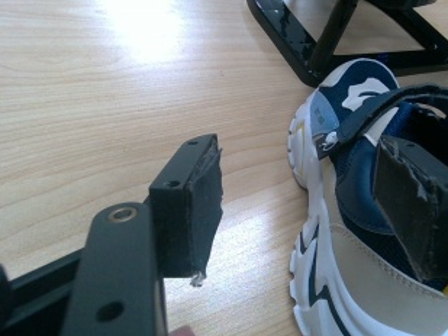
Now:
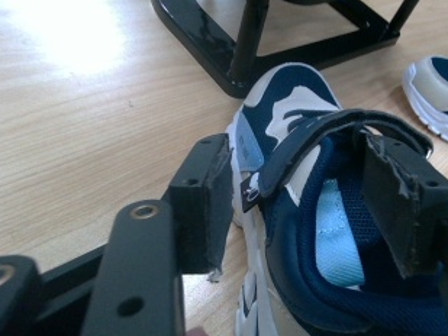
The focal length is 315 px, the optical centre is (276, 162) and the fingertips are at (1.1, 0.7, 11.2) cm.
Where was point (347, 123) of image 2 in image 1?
[423, 94]
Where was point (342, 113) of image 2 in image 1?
[419, 85]
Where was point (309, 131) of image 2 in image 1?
[388, 95]
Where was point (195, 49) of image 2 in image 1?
[279, 41]
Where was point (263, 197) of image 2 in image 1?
[341, 143]
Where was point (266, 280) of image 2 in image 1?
[329, 218]
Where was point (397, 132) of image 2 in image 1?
out of view
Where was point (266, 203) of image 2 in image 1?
[341, 151]
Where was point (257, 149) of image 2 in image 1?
[333, 116]
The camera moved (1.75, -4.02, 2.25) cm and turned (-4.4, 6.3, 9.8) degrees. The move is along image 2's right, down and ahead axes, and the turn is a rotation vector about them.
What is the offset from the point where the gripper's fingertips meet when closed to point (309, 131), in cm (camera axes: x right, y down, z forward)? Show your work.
Match in image 1: (388, 95)
Lens distortion: small
Without the rotation = (388, 95) rotated by (4.4, -6.3, -9.8) degrees = (338, 57)
Parallax in y = 57 - 131 = -74 px
Pixels from centre = 57 - 162 = -105 px
Depth = (focal length * move down - pixels from centre * move ahead) / parallax = (315 * (-4.02) - (-105) * 2.25) / (-74) = (-1266.3 - (-236.25)) / (-74) = -1030.05 / (-74) = 13.9 cm
Right of the camera = (x - centre x) * depth / focal length = (309 - 276) * 13.9 / 315 = 1.5 cm
Down from the camera = (y - centre y) * depth / focal length = (131 - 162) * 13.9 / 315 = -1.4 cm
From the fingertips = (right, down, depth) - fingertips = (1.5, -1.4, 13.9) - (1.1, 0.7, 11.2) = (0.4, -2.1, 2.7) cm
Between the fingers? no
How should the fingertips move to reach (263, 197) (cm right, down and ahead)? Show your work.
Match in image 1: (341, 143)
Lens distortion: small
Without the rotation = (341, 143) rotated by (4.4, -6.3, -9.8) degrees = (300, 111)
Parallax in y = 111 - 197 = -86 px
Pixels from centre = 111 - 162 = -51 px
Depth = (focal length * move down - pixels from centre * move ahead) / parallax = (315 * (-4.02) - (-51) * 2.25) / (-86) = (-1266.3 - (-114.75)) / (-86) = -1151.55 / (-86) = 13.4 cm
Right of the camera = (x - centre x) * depth / focal length = (263 - 276) * 13.4 / 315 = -0.6 cm
Down from the camera = (y - centre y) * depth / focal length = (197 - 162) * 13.4 / 315 = 1.5 cm
From the fingertips = (right, down, depth) - fingertips = (-0.6, 1.5, 13.4) - (1.1, 0.7, 11.2) = (-1.7, 0.8, 2.2) cm
Between the fingers? no
